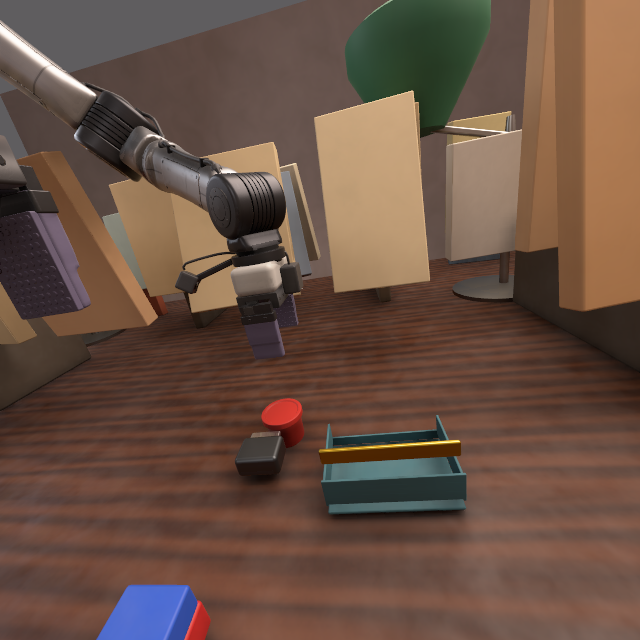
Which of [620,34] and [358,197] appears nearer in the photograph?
[620,34]

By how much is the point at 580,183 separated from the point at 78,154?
18.379 feet

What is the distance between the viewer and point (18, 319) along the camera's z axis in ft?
2.183

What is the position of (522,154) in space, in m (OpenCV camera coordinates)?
(0.356, -0.291, 0.504)

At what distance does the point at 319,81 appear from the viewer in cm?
343.8

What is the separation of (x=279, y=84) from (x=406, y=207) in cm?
402.2

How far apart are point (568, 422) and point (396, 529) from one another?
0.286m

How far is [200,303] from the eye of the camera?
25.51 inches

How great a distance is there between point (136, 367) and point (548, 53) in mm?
1122

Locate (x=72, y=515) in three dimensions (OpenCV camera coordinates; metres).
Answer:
(-0.343, 0.271, 0.397)

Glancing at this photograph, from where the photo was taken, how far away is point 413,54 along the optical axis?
0.621 meters

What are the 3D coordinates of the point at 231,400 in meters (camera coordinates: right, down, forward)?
(-0.184, 0.167, 0.595)

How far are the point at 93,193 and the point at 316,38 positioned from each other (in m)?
3.636

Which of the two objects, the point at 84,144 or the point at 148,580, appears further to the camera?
the point at 84,144

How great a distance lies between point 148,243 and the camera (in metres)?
0.886

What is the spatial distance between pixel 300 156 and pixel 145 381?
3778 millimetres

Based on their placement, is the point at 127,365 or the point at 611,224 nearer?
the point at 611,224

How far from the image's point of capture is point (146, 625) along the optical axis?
0.689 feet

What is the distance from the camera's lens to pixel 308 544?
307mm

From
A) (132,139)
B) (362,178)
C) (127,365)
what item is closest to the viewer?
(132,139)

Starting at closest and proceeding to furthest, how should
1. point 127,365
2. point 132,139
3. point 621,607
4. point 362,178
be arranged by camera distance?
point 621,607
point 132,139
point 362,178
point 127,365

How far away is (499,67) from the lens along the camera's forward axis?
324.4cm

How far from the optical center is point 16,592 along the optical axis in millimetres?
315
